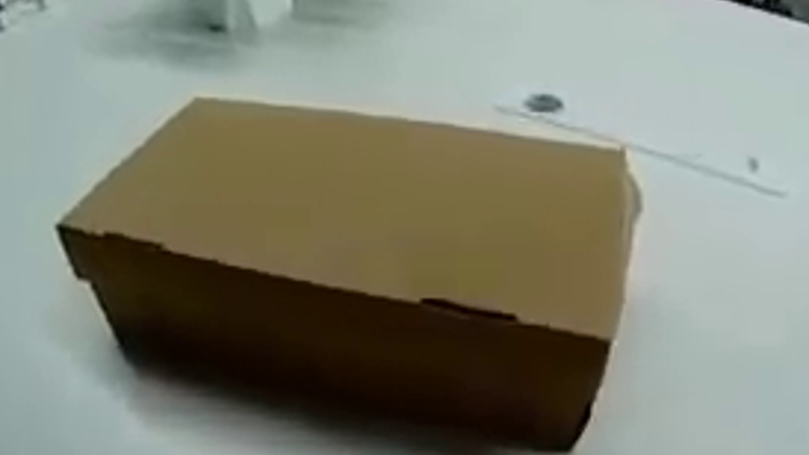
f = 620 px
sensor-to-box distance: 27.9 cm
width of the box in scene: 17.1 cm
